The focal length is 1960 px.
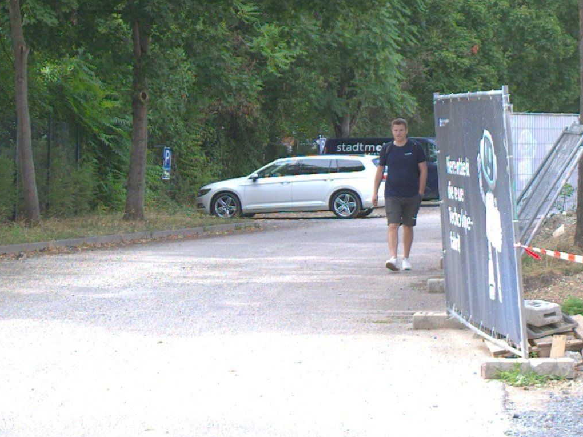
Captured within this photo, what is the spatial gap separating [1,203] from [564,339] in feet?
58.3

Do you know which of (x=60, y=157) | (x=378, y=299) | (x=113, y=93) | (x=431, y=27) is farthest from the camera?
(x=431, y=27)

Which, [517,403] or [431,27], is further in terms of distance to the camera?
[431,27]

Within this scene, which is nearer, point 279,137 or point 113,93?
point 113,93

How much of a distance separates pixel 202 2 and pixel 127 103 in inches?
336

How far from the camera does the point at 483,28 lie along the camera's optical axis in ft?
222

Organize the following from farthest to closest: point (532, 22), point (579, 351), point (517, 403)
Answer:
point (532, 22), point (579, 351), point (517, 403)

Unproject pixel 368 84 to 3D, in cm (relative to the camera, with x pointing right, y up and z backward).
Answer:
(227, 391, -5766)

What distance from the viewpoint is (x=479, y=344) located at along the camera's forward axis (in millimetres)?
15703

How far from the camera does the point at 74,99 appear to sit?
40716mm

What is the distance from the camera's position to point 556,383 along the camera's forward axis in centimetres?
1325

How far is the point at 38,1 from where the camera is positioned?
105 ft

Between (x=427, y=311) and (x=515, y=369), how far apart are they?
5074 mm

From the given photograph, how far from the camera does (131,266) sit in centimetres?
2429

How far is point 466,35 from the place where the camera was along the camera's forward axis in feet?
222

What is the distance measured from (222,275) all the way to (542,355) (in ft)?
31.3

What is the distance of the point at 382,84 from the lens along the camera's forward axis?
2155 inches

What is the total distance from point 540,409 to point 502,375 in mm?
1445

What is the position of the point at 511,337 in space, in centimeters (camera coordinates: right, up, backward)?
(167, -90, -1496)

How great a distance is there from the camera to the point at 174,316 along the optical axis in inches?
709

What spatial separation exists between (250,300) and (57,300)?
6.36ft

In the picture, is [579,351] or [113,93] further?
[113,93]

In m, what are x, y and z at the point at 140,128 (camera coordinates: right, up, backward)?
(-3.23, 1.92, -41.90)
